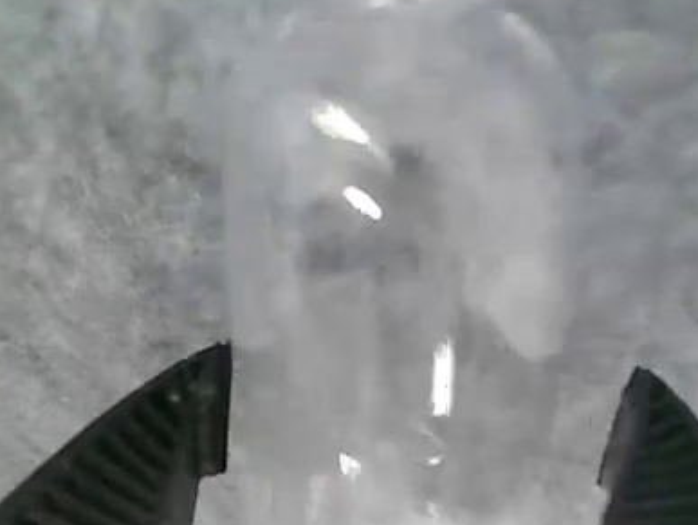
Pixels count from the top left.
From where this photo was taken, how far away is the bottle seen at column 383, row 190? Use centimeters.
About 11.9 cm
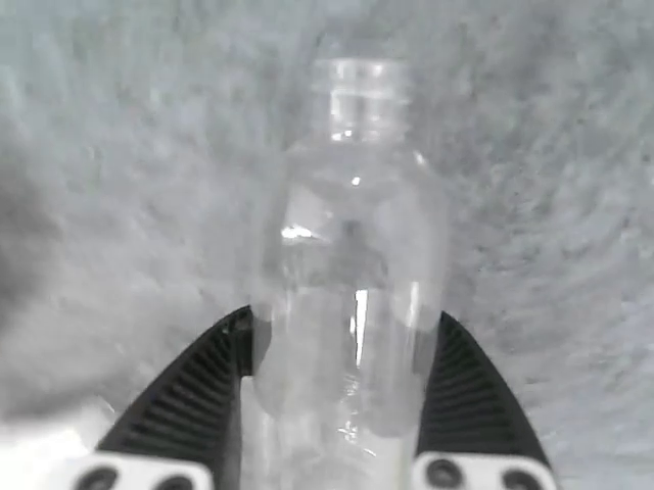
From where this photo was taken, how far away is the grey carpet seen at column 552, row 154? Use centimeters.
About 11.4 cm
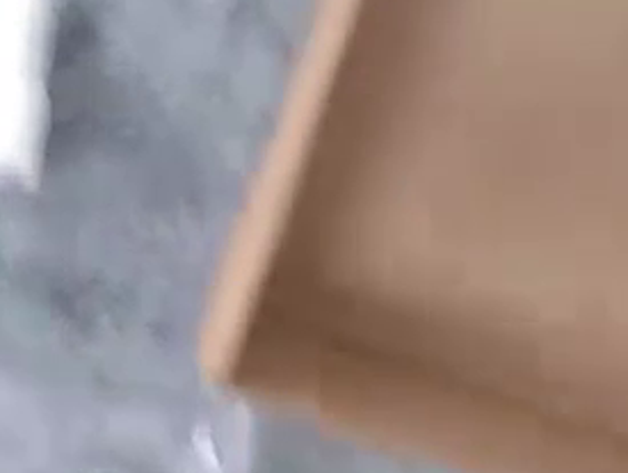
From where this photo was taken, how far away is the spot at column 348, row 298? Use centimeters.
About 23.4 cm
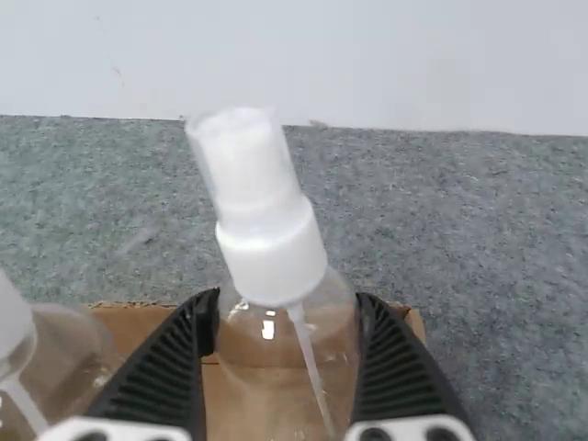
From where this photo was taken, how far away is the spot at column 561, row 209? Use centimeters.
About 26.7 cm
